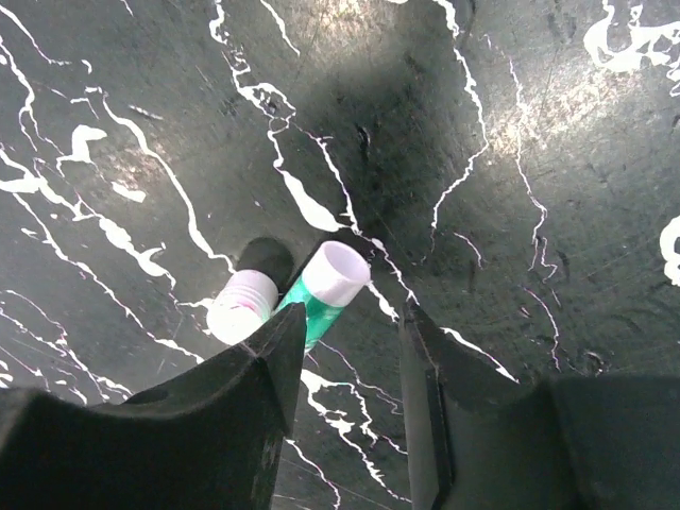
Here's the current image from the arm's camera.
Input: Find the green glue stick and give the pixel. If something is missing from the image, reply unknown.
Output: (321, 288)
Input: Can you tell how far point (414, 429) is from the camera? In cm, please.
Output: ~10.6 cm.
